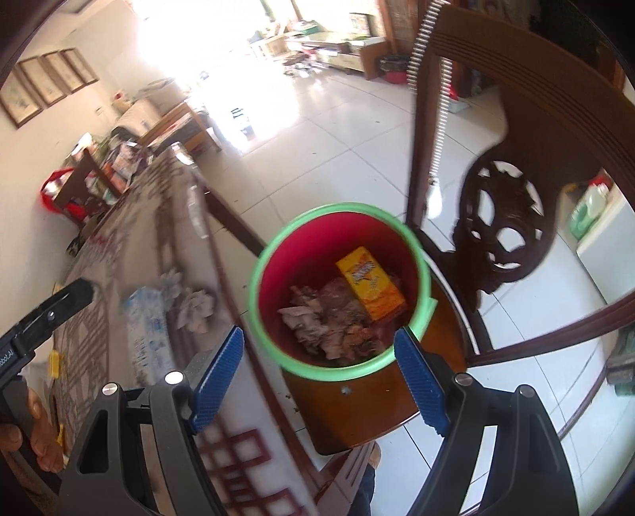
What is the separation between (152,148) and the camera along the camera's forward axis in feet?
5.128

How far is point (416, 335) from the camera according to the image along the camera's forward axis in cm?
27.0

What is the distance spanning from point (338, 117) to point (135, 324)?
1867 mm

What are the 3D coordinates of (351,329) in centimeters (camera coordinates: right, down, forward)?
(5.0, 9.4, 36.3)

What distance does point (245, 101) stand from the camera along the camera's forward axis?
7.643 feet

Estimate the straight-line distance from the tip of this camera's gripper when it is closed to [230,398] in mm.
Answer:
157

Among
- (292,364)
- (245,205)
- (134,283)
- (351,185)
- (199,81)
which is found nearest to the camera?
(292,364)

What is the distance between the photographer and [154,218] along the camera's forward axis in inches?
15.36

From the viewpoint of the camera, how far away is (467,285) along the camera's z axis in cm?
38.5

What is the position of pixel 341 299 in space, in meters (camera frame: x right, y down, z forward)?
(0.038, 0.054, 0.402)

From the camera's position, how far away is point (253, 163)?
163.0 cm

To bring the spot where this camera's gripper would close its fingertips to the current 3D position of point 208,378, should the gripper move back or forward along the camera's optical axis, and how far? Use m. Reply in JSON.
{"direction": "back", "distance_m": 0.056}

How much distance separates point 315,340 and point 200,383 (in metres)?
0.337

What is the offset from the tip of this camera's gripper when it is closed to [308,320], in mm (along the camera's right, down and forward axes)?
(-18, 50, 263)

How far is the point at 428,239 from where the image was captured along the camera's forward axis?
488mm

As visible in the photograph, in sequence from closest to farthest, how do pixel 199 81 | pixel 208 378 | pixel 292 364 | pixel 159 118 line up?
pixel 208 378 < pixel 292 364 < pixel 159 118 < pixel 199 81

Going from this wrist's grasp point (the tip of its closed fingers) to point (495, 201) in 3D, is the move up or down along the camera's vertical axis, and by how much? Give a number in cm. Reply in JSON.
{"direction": "up", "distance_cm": 12.3}

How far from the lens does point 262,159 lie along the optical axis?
1616mm

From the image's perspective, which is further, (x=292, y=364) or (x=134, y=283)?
(x=134, y=283)

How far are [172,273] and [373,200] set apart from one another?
1059mm

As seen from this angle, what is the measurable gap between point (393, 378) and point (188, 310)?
0.412 meters

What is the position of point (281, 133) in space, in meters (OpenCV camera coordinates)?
(-0.289, -1.065, 1.715)

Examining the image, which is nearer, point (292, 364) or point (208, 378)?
point (208, 378)

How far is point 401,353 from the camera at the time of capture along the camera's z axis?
100 millimetres

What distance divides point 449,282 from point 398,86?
2062 millimetres

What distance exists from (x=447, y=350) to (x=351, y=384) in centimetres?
22.0

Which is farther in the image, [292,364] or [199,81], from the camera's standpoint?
[199,81]
